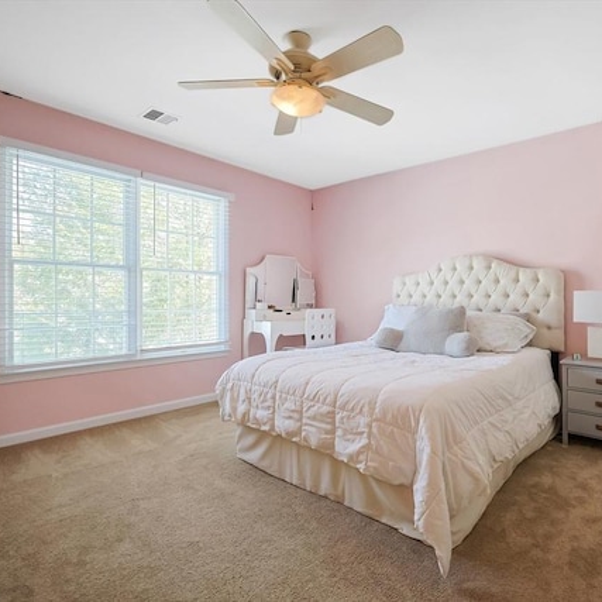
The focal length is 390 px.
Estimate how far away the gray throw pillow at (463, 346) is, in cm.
297.1
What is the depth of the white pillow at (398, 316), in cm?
361.5
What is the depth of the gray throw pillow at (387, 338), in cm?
329.5
